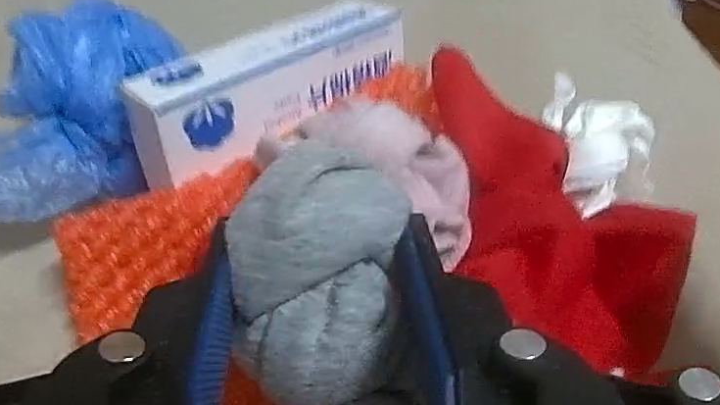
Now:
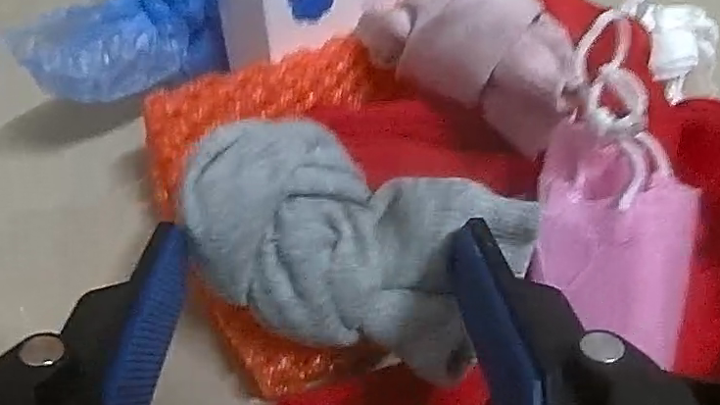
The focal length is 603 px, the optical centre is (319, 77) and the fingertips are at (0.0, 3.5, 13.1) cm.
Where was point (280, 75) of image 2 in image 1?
[177, 204]
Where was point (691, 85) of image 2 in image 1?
[623, 186]
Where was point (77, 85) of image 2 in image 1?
[1, 208]
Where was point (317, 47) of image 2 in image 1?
[216, 173]
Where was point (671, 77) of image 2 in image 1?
[595, 185]
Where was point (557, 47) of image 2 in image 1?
[442, 179]
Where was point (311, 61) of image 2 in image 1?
[206, 188]
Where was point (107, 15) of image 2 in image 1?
[26, 141]
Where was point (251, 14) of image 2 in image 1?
[152, 143]
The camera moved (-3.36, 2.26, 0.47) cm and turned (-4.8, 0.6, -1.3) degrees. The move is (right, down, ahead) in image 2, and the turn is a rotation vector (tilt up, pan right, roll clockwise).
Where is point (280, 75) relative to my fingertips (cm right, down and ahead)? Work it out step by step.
In image 1: (177, 204)
Lens distortion: small
With the camera's turn undone = (177, 204) rotated by (4.8, -0.6, 1.3) degrees = (170, 149)
Shift in x = 170 - 280 = -110 px
Pixels from centre = 170 - 319 = -149 px
Depth = (focal length · move right - pixels from centre · move ahead) / shift = (603 · (-3.36) - (-149) · 0.47) / (-110) = (-2026.08 - (-70.03)) / (-110) = -1956.05 / (-110) = 17.8 cm
Right of the camera = (x - centre x) · depth / focal length = (280 - 319) · 17.8 / 603 = -1.2 cm
Down from the camera = (y - centre y) · depth / focal length = (75 - 77) · 17.8 / 603 = -0.1 cm
Offset = (right, down, depth) - fingertips = (-1.2, -0.1, 17.8) - (0.0, 3.5, 13.1) = (-1.2, -3.6, 4.7) cm
Between the fingers? no
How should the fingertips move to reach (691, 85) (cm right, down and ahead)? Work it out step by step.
In image 1: (623, 186)
Lens distortion: too large to triangulate
Estimated depth ≈ 19.7 cm
Right of the camera ≈ 14.1 cm
Down from the camera ≈ 0.3 cm
Offset = (right, down, depth) - fingertips = (14.1, 0.3, 19.7) - (0.0, 3.5, 13.1) = (14.1, -3.2, 6.6) cm
Between the fingers? no
